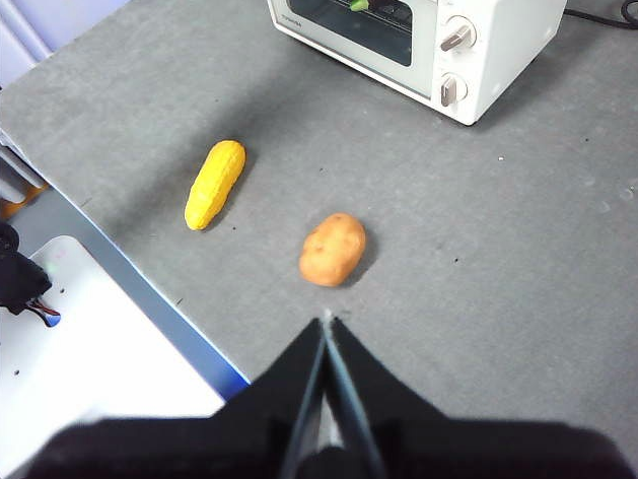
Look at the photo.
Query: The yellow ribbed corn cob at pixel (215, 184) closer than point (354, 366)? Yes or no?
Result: no
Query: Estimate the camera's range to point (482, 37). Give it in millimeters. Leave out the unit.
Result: 464
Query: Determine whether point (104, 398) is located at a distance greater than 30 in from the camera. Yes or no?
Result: no
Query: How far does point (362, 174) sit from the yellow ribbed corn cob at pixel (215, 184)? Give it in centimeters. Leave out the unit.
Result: 18.8
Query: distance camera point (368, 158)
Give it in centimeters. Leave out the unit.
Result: 60.4
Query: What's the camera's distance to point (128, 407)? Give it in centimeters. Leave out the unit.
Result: 49.1
